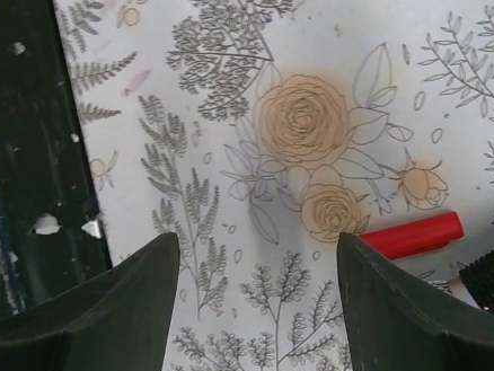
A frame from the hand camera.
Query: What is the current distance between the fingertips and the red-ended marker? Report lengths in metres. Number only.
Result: 0.071
